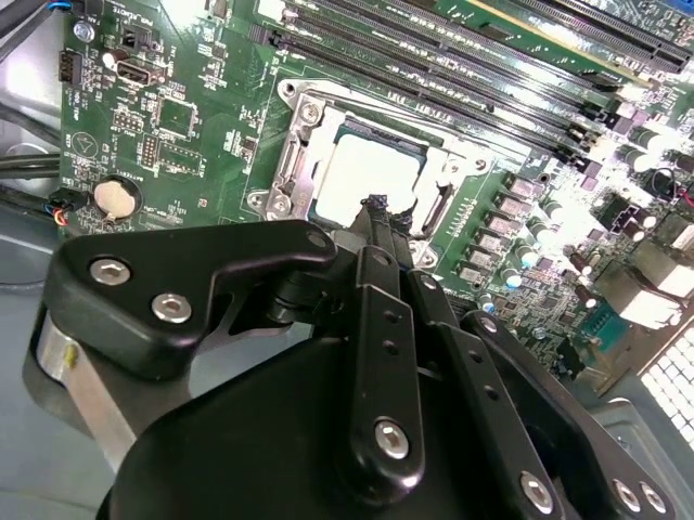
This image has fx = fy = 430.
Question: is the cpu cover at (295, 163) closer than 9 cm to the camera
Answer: nope

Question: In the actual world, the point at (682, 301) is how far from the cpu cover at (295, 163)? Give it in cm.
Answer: 19.4 cm

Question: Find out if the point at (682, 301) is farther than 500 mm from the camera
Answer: nope

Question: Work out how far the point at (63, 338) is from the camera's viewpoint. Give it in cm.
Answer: Roughly 7.1 cm.

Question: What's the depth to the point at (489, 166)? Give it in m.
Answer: 0.201 m from the camera.

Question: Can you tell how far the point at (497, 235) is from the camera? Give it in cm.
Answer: Looks like 21.5 cm.

